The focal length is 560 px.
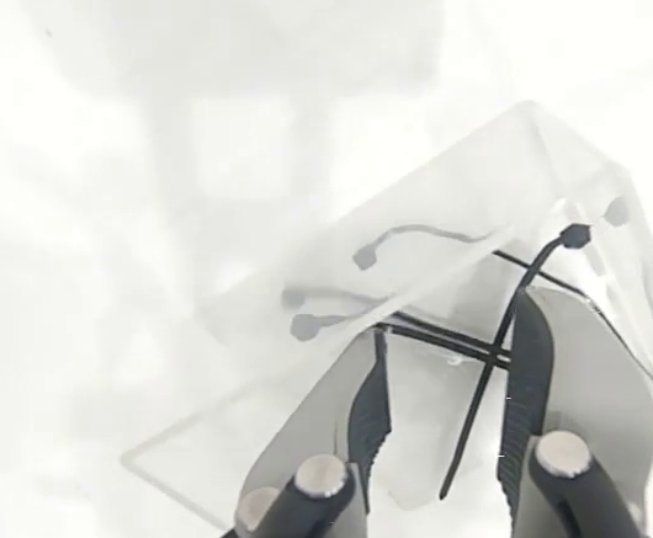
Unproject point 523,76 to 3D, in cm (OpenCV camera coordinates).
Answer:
(3.8, -3.6, 10.3)

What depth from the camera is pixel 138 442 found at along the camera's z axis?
15.3cm

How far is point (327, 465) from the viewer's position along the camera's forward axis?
8.6 centimetres

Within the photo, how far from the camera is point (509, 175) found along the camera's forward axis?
0.367 ft

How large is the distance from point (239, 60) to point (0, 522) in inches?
5.79

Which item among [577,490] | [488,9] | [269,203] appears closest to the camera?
[577,490]

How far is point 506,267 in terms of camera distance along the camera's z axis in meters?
0.121

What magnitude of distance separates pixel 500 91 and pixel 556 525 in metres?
0.078

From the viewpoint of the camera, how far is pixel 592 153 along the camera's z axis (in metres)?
0.108

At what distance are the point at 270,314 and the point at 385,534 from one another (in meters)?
0.089

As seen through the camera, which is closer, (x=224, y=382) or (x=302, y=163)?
(x=302, y=163)

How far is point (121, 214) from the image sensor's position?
0.123 meters

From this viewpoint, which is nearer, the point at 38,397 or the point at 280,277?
the point at 280,277

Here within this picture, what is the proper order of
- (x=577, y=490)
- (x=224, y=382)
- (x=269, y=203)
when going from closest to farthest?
(x=577, y=490)
(x=269, y=203)
(x=224, y=382)

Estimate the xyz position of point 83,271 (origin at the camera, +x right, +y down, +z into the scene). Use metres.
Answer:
(-0.049, 0.002, 0.130)

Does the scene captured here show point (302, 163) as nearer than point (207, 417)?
Yes

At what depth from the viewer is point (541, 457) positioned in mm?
77

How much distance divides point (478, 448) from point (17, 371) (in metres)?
0.117

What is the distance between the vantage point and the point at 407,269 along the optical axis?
12.3 cm

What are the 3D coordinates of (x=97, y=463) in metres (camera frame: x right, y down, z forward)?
(-0.059, 0.053, 0.157)

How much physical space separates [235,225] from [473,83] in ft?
0.183

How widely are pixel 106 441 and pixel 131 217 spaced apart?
66 millimetres

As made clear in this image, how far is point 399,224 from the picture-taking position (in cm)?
11.9
